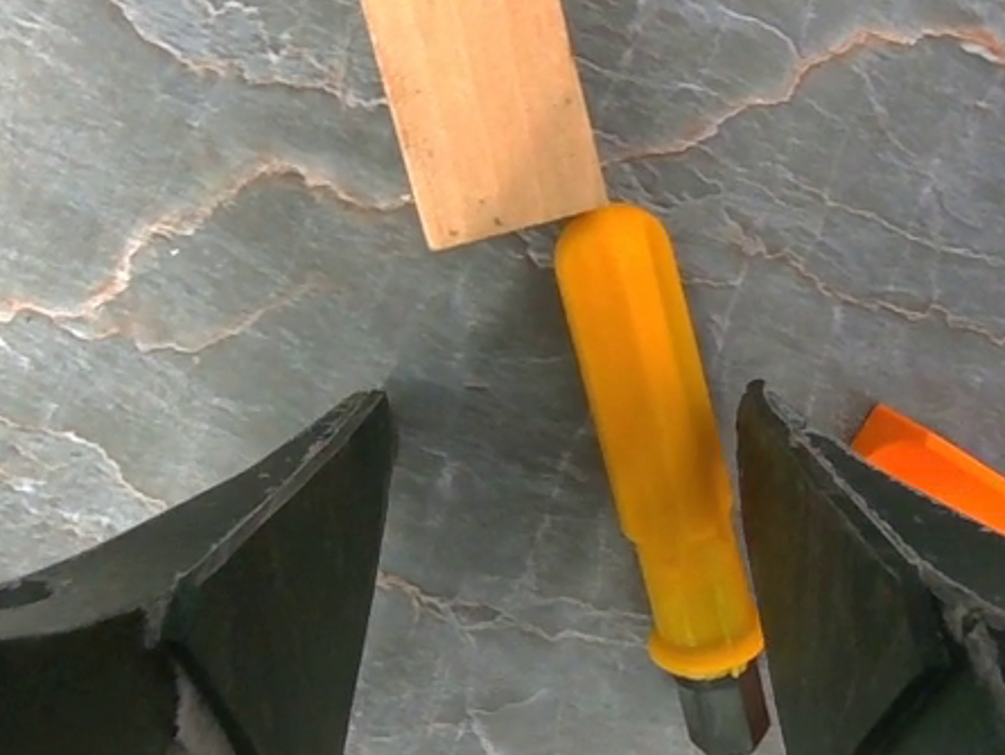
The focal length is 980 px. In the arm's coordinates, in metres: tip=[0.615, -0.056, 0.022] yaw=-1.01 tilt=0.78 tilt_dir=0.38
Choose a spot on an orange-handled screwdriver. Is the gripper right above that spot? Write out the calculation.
Orange-handled screwdriver: at (647, 412)
Going straight down, the gripper lands at: (551, 398)
Error right in the image ≈ 0.012 m
Error up in the image ≈ 0.001 m
Image right, in the arm's axes = (cos(yaw), sin(yaw)) = (cos(-1.01), sin(-1.01)) = (0.532, -0.847)
Image up, in the arm's axes = (-sin(yaw), cos(yaw)) = (0.847, 0.532)
Move = error right × image right + error up × image up = 0.012 × (0.532, -0.847) + 0.001 × (0.847, 0.532) = (0.007, -0.010) m
Target = tip + move = (0.615, -0.056) + (0.007, -0.010) = (0.622, -0.066) m
Distance to move = √(0.007² + (-0.010)²) = 0.012 m
Lined up (within 0.02 m)? 0.012 < 0.02, so yes
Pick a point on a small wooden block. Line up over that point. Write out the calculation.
Small wooden block: at (466, 28)
Going straight down, the gripper lands at: (551, 398)
Error right in the image ≈ -0.015 m
Error up in the image ≈ 0.054 m
Image right, in the arm's axes = (cos(yaw), sin(yaw)) = (cos(-1.01), sin(-1.01)) = (0.532, -0.847)
Image up, in the arm's axes = (-sin(yaw), cos(yaw)) = (0.847, 0.532)
Move = error right × image right + error up × image up = -0.015 × (0.532, -0.847) + 0.054 × (0.847, 0.532) = (0.038, 0.041) m
Target = tip + move = (0.615, -0.056) + (0.038, 0.041) = (0.653, -0.015) m
Distance to move = √(0.038² + 0.041²) = 0.056 m
Already lined up (within 0.02 m)? 0.056 ≥ 0.02, so no
